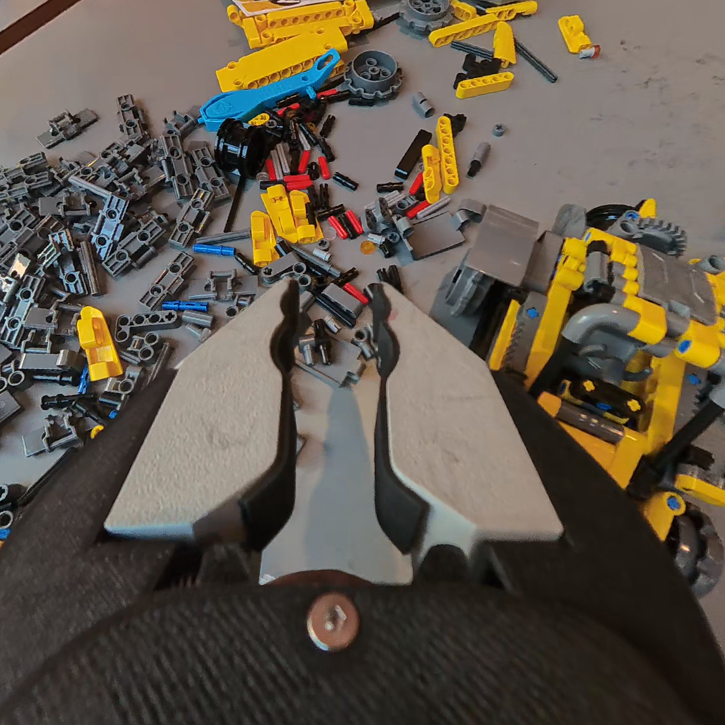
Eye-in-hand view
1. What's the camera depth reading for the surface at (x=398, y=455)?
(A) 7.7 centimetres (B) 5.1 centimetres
(A) 7.7 centimetres
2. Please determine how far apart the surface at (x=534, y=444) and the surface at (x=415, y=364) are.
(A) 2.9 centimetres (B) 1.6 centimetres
(A) 2.9 centimetres
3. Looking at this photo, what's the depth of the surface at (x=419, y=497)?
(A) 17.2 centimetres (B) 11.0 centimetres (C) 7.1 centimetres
(C) 7.1 centimetres
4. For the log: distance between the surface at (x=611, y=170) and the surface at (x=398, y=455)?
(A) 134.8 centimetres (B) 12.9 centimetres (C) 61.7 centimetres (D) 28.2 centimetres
(D) 28.2 centimetres
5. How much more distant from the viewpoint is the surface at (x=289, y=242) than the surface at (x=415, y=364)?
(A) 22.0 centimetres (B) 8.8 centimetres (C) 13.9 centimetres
(C) 13.9 centimetres
